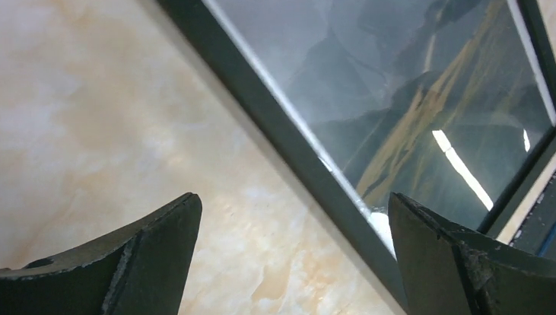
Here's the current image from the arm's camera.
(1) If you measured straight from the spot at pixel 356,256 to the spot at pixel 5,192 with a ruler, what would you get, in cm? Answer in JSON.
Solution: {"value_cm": 26.2}
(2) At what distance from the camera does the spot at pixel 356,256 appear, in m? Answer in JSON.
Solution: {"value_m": 0.301}
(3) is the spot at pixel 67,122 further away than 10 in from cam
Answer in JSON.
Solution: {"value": false}
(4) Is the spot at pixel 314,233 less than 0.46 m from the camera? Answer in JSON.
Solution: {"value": true}
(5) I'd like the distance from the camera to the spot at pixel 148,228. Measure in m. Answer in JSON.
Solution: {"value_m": 0.102}
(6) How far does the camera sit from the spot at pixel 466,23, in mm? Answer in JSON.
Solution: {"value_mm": 319}
